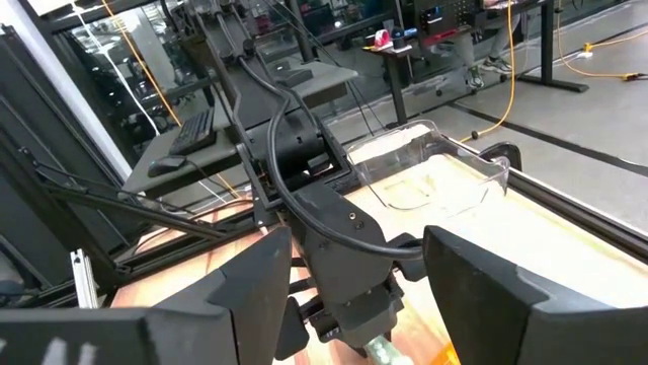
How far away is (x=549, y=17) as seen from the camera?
8.447ft

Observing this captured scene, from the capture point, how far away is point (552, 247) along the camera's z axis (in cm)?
41.6

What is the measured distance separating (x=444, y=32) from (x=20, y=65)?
312.7 centimetres

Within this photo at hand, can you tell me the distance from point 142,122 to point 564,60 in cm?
431.3

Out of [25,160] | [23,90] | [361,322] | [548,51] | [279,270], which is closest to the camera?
[279,270]

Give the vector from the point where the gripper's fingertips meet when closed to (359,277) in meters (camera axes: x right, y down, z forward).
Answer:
(0.011, 0.049, 0.125)

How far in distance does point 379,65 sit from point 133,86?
8.504ft

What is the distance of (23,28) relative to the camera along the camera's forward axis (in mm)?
2616

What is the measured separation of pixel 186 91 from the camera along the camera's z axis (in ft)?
11.194

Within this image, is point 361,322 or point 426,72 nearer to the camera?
point 361,322

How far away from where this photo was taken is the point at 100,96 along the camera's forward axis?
10.421ft

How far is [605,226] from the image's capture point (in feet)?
1.321

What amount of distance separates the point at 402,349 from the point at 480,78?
341.7 cm

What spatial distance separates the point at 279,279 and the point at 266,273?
1.3 cm

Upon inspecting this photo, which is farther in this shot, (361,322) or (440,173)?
(440,173)

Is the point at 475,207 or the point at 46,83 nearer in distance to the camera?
the point at 475,207

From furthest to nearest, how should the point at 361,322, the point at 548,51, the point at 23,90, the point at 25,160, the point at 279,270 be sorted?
the point at 548,51 > the point at 23,90 > the point at 25,160 > the point at 361,322 > the point at 279,270

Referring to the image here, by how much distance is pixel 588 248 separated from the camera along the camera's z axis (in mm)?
399

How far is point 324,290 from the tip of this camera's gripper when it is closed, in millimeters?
137

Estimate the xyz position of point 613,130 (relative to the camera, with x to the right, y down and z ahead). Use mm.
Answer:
(1762, -324, 2015)

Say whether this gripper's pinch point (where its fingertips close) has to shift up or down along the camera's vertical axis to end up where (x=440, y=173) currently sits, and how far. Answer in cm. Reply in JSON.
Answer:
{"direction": "up", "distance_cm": 3.5}

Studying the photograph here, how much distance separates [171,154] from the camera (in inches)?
39.51

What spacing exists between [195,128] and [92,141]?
2357 mm

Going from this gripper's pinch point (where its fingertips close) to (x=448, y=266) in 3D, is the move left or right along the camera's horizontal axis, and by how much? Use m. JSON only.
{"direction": "right", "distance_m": 0.021}

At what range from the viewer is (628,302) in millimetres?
332

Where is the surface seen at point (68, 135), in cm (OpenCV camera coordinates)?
(-214.5, -38.4, 264.4)

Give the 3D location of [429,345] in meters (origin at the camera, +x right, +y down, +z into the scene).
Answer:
(0.109, 0.178, 0.356)
